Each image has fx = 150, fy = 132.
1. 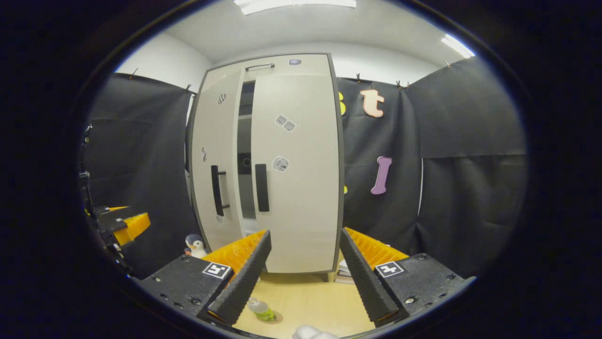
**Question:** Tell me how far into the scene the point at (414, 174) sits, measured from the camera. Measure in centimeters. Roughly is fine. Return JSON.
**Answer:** {"estimate_cm": 91}

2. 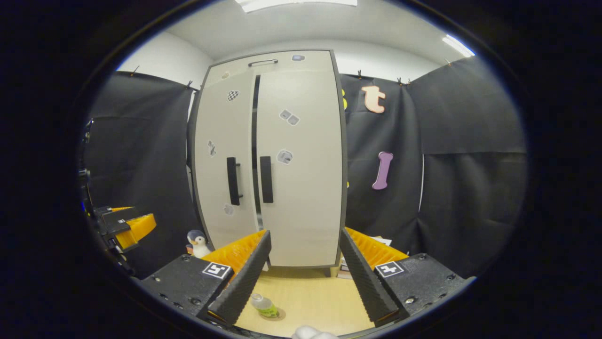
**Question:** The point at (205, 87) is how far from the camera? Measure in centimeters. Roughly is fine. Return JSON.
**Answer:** {"estimate_cm": 40}

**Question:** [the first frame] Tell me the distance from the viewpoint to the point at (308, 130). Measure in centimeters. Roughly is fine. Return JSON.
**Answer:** {"estimate_cm": 40}

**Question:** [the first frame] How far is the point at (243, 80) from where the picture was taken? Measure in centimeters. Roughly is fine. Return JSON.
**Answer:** {"estimate_cm": 41}

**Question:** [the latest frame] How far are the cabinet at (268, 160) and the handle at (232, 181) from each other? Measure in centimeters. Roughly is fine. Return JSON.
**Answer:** {"estimate_cm": 13}

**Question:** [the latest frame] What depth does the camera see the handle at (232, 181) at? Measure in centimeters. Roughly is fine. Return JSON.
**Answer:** {"estimate_cm": 42}

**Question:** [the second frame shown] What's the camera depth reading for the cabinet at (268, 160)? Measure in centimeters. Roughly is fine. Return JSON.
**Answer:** {"estimate_cm": 41}

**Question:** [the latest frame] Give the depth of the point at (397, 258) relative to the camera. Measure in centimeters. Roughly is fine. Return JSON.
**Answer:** {"estimate_cm": 7}

